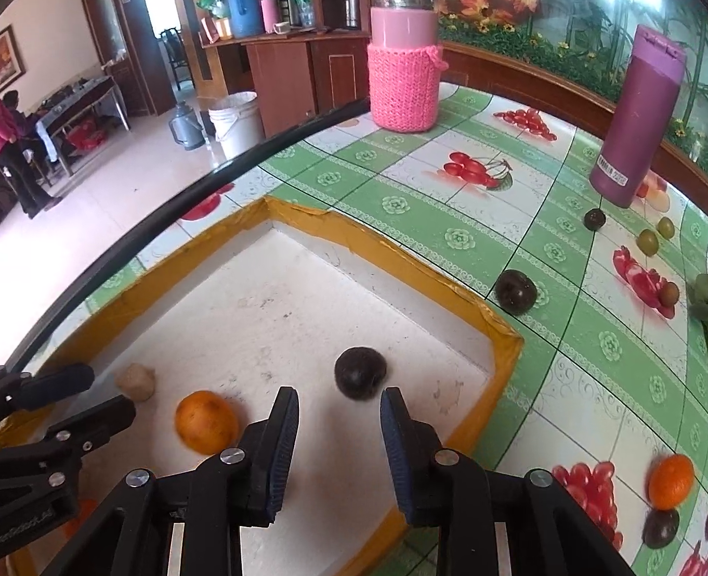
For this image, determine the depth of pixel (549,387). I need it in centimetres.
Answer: 15.3 centimetres.
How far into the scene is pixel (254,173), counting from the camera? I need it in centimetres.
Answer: 27.8 centimetres.
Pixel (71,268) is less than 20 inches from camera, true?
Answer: Nope.
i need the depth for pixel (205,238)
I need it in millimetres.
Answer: 188 millimetres.
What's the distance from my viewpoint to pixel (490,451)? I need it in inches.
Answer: 5.3 inches.
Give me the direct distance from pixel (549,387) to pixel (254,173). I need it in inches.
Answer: 11.5 inches.
